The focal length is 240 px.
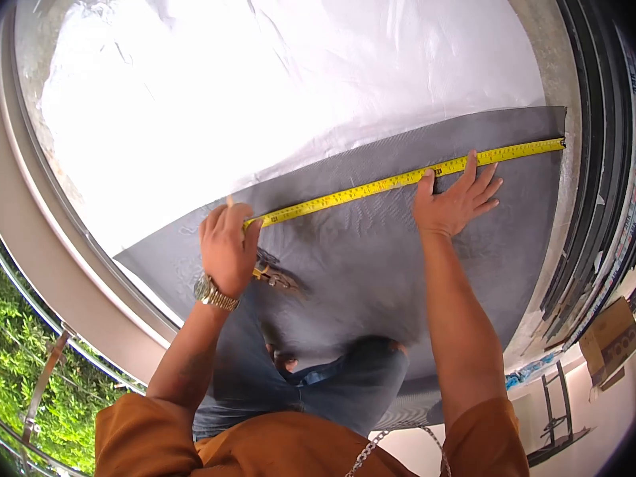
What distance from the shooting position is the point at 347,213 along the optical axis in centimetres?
43.3

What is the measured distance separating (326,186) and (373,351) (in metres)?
0.510

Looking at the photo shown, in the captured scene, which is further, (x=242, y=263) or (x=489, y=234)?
(x=489, y=234)

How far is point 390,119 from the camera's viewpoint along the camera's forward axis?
11.99 inches

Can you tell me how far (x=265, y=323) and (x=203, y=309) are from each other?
36.8cm

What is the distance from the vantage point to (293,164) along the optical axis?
385mm

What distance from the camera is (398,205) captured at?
0.411 metres

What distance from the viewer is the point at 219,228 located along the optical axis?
33.2cm

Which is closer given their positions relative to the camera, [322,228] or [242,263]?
[242,263]

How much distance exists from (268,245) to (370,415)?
481 mm

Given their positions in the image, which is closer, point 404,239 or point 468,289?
point 468,289

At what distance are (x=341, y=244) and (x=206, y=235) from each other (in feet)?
0.854

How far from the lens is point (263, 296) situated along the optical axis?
2.138 feet

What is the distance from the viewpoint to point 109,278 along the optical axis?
0.651 m

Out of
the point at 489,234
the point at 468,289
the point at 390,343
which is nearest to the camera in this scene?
the point at 468,289

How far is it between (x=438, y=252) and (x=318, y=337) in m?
0.559

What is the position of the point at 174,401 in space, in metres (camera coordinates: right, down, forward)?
(-0.222, 0.258, 0.270)

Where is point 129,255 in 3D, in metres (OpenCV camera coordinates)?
(-0.596, 0.055, 0.602)

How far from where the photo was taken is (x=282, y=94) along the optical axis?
0.960ft

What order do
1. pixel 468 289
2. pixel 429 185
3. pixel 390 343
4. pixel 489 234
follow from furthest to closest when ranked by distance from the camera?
pixel 390 343
pixel 489 234
pixel 429 185
pixel 468 289

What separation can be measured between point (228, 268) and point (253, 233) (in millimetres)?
68

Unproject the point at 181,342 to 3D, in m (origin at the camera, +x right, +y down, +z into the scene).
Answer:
(-0.198, 0.154, 0.292)

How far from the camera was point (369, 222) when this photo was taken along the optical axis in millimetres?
440
